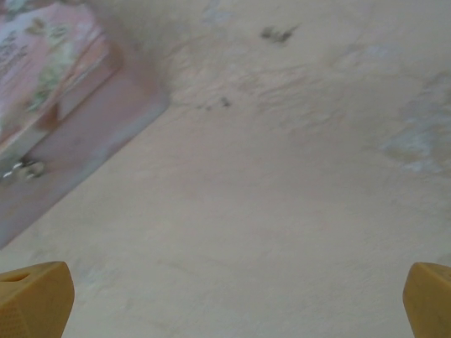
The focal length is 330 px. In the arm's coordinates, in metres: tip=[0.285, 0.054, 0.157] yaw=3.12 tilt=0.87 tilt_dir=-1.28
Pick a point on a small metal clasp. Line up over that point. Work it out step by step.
Small metal clasp: at (20, 169)
Spot straight below the gripper: (314, 284)
Error right in the picture ~ -0.212 m
Error up in the picture ~ 0.084 m
Picture right, in the arm's axes = (cos(yaw), sin(yaw)) = (cos(3.12), sin(3.12)) = (-1.000, 0.022)
Picture up, in the arm's axes = (-sin(yaw), cos(yaw)) = (-0.022, -1.000)
Move = error right * picture right + error up * picture up = -0.212 * (-1.000, 0.022) + 0.084 * (-0.022, -1.000) = (0.210, -0.089) m
Goal = tip + move = (0.285, 0.054) + (0.210, -0.089) = (0.495, -0.035) m
Distance to move = sqrt(0.210**2 + (-0.089)**2) = 0.228 m
Lined up before the move (within 0.02 m)? 0.228 >= 0.02, so no
